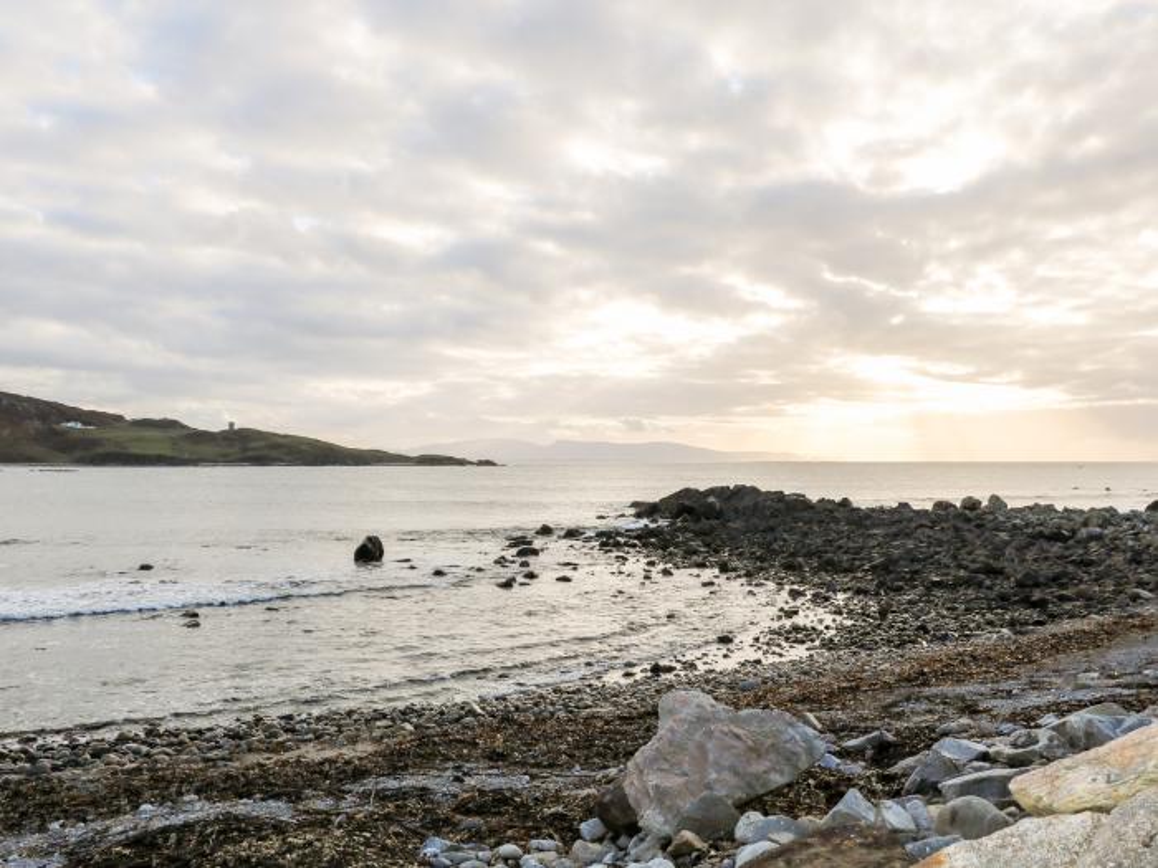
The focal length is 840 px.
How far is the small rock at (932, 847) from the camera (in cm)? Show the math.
Edge pixels: (907, 852), (961, 838)
True size ≈ 32.5 cm
Apparent size = √((961 - 907)² + (852 - 838)²) = 56 px
Depth = focal length × true size / apparent size = 840 × 32.5 / 56 = 487.5 cm
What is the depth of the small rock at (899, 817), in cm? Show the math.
Edge pixels: (878, 804), (916, 833)
True size ≈ 31.1 cm
Apparent size = √((916 - 878)² + (833 - 804)²) = 48 px
Depth = focal length × true size / apparent size = 840 × 31.1 / 48 = 544.2 cm
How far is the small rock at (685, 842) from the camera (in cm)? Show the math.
Edge pixels: (666, 852), (708, 845)
True size ≈ 30.2 cm
Apparent size = √((708 - 666)² + (852 - 845)²) = 43 px
Depth = focal length × true size / apparent size = 840 × 30.2 / 43 = 590.0 cm
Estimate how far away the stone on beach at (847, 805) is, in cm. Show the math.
Edge pixels: (824, 817), (877, 817)
True size ≈ 34.6 cm
Apparent size = 877 - 824 = 53 px
Depth = focal length × true size / apparent size = 840 × 34.6 / 53 = 548.4 cm
